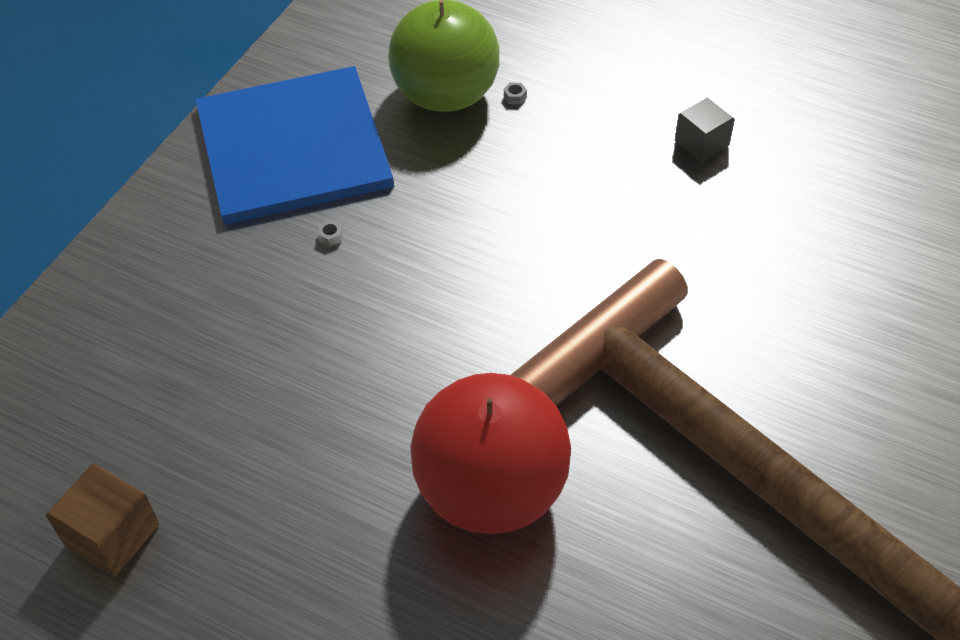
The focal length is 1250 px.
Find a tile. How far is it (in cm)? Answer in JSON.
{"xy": [292, 145], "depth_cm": 74.6}
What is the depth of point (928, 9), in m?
0.823
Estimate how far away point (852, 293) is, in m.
0.682
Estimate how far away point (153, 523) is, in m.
0.597
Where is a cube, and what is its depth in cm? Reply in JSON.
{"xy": [103, 519], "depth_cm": 56.9}
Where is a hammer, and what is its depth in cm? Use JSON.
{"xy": [737, 443], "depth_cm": 59.7}
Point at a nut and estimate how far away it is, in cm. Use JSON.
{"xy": [330, 228], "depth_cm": 71.3}
